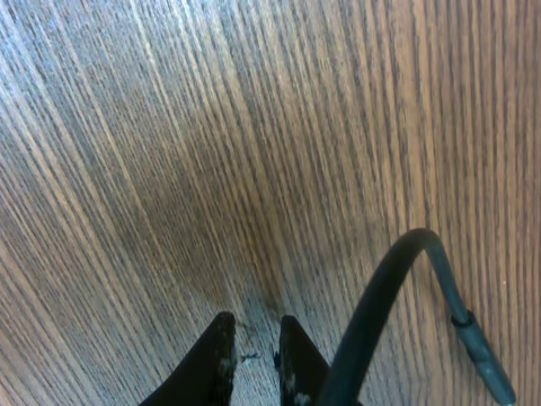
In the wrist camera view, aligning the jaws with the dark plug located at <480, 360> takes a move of 7.2 centimetres to the right and 2.5 centimetres down.
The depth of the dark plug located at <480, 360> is 11.8 centimetres.
